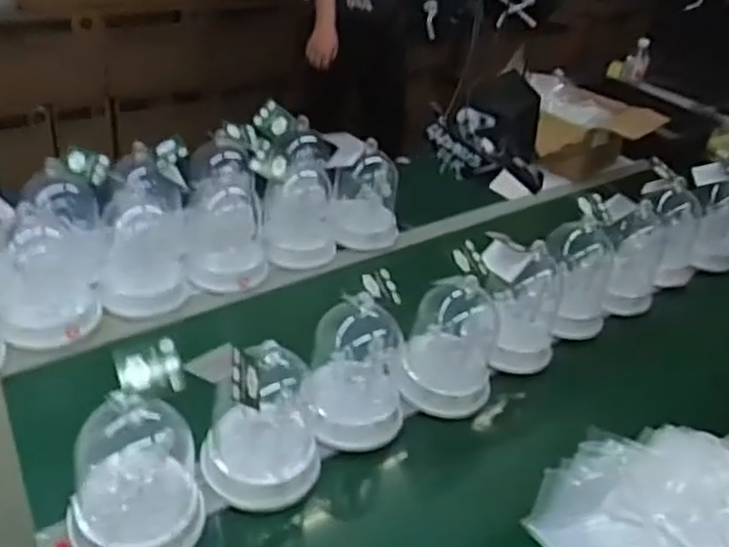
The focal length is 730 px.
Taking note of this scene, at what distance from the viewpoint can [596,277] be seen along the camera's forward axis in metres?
1.292

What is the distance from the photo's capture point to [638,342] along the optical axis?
4.916ft

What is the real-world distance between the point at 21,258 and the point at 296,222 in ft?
1.647

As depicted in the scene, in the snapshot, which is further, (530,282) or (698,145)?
(698,145)

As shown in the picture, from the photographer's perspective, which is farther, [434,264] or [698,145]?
[698,145]

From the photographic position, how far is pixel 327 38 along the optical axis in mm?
2427

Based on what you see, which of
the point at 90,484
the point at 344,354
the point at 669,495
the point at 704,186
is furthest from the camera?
the point at 704,186

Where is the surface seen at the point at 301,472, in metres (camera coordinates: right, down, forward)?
(-0.081, 0.256, 0.938)

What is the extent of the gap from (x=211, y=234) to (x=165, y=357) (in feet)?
1.635

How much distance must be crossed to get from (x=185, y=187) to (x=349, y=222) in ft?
1.127

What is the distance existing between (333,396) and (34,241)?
50.9cm

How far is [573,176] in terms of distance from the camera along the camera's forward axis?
1916mm

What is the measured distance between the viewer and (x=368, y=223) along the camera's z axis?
152.5 cm

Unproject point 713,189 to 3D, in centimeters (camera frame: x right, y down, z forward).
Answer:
(76.6, -18.5, 159.7)

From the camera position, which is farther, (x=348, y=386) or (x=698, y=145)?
(x=698, y=145)

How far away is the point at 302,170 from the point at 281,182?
5.0 cm

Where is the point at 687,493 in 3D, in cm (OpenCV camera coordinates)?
(33.3, 22.7, 75.0)

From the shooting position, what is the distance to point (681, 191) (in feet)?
4.926

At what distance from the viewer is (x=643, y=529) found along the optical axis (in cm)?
70.3

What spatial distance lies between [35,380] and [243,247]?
0.418 m

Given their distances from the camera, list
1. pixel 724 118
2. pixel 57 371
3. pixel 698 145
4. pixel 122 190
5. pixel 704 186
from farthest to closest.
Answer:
pixel 724 118, pixel 698 145, pixel 704 186, pixel 122 190, pixel 57 371

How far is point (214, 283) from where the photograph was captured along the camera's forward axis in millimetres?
1288

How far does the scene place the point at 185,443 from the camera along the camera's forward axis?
838 millimetres
